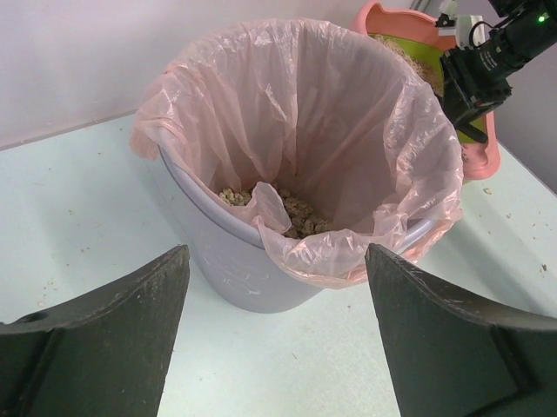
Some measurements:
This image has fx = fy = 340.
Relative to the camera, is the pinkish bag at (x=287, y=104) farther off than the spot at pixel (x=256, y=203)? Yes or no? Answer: yes
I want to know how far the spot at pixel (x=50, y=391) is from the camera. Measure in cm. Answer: 6.2
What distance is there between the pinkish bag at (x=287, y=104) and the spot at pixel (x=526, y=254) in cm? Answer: 51.7
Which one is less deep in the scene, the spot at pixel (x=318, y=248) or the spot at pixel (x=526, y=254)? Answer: spot at pixel (x=318, y=248)
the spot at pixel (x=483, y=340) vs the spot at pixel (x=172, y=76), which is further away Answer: spot at pixel (x=172, y=76)
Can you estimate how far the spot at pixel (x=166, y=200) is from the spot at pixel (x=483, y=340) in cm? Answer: 48.8
